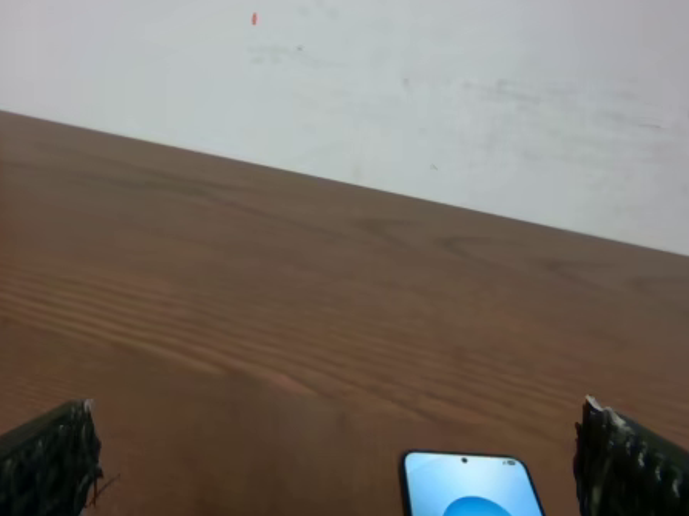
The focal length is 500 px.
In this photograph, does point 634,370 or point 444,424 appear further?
point 634,370

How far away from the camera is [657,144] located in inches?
21.55

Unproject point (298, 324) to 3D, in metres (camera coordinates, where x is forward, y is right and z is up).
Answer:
(0.376, -0.035, -0.050)

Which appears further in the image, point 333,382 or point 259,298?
point 259,298

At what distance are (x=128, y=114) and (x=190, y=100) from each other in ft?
0.280

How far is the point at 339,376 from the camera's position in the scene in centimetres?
33.6

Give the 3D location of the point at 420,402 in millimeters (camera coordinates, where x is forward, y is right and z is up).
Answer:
(327, 49, -95)

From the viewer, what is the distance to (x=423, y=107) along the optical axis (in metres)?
0.561

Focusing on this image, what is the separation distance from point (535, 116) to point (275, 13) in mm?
305

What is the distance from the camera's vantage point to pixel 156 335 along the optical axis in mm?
341

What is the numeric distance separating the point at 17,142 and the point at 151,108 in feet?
0.501

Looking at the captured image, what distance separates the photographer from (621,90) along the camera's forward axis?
0.525 metres

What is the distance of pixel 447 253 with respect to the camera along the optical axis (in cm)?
50.5

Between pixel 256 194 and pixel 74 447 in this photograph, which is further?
pixel 256 194

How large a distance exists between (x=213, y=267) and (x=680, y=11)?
50.9 cm

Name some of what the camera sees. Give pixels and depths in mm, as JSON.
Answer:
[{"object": "white wall", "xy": [466, 88], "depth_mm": 544}]

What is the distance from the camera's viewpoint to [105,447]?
26.5 centimetres

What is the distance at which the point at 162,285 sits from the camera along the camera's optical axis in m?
0.388
